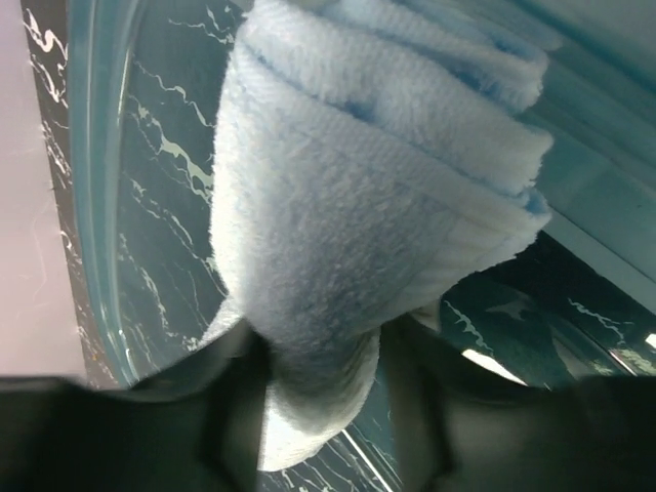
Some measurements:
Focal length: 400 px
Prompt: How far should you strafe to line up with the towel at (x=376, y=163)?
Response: right 11 mm

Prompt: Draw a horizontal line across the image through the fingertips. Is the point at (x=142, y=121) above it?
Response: yes

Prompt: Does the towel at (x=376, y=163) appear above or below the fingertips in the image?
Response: above

